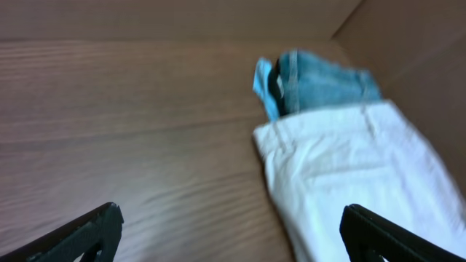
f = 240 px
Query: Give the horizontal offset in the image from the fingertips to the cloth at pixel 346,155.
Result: Right by 0.153 m
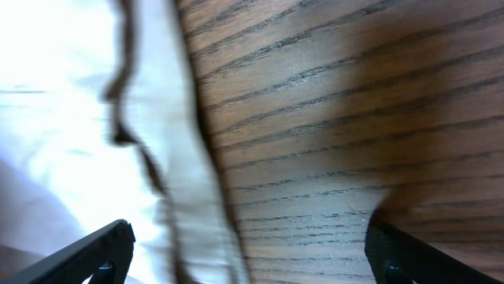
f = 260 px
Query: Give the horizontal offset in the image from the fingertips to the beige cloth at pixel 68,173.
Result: Left by 0.109 m
